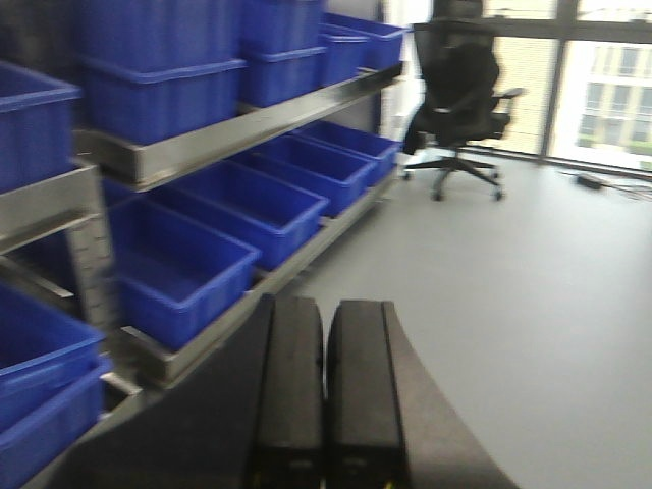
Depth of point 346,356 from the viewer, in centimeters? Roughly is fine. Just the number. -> 10
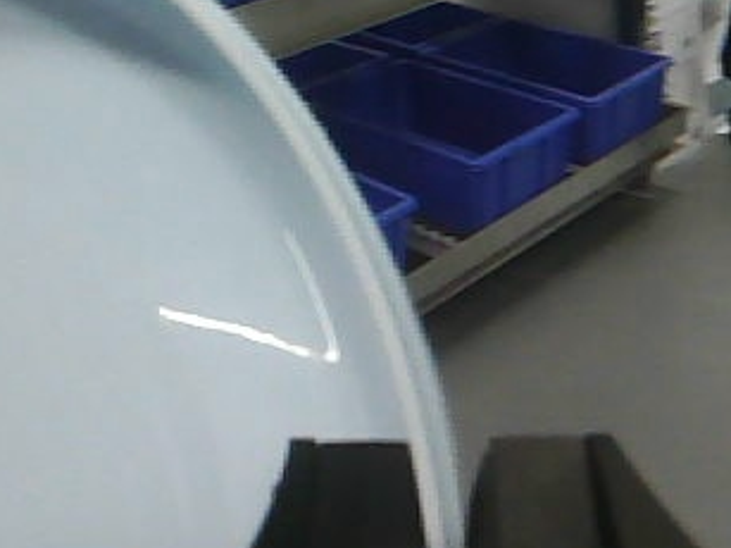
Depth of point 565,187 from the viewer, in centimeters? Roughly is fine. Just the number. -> 254
